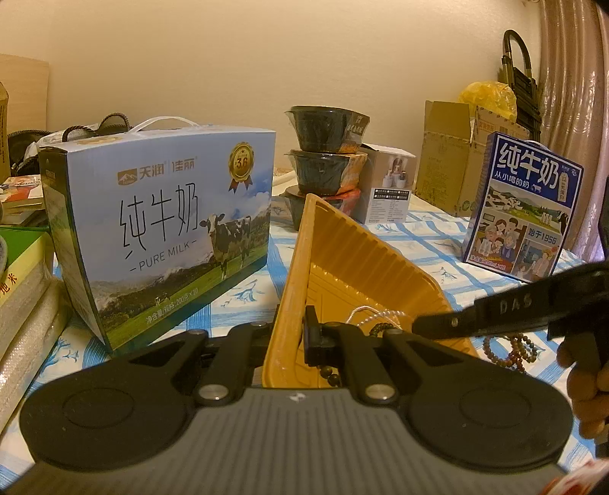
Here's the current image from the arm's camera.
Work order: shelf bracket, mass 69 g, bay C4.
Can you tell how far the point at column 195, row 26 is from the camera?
848 mm
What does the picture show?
A black gripper is at a tilted yellow-orange plastic tray on a table with a blue and white cloth, with milk boxes, stacked bowls and beads around it.
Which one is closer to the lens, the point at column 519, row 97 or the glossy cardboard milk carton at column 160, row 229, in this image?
the glossy cardboard milk carton at column 160, row 229
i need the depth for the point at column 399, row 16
1001 mm
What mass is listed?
The listed mass is 69 g.
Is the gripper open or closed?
Partly open.
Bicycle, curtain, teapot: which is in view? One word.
Curtain
